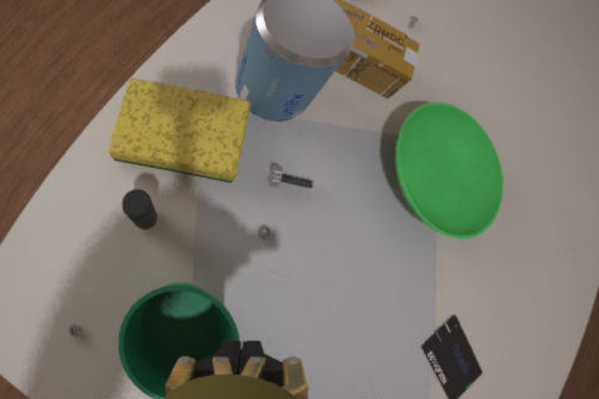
Input: The can near (292,51): left or right of the hand?
Output: Right
Input: The nut near (72,332): left or right of the hand?
Output: Left
Input: The sponge near (180,130): left or right of the hand?
Output: Left
Input: The bolt near (287,179): left or right of the hand?
Output: Right
Input: The surface at (422,162): left or right of the hand?
Output: Right
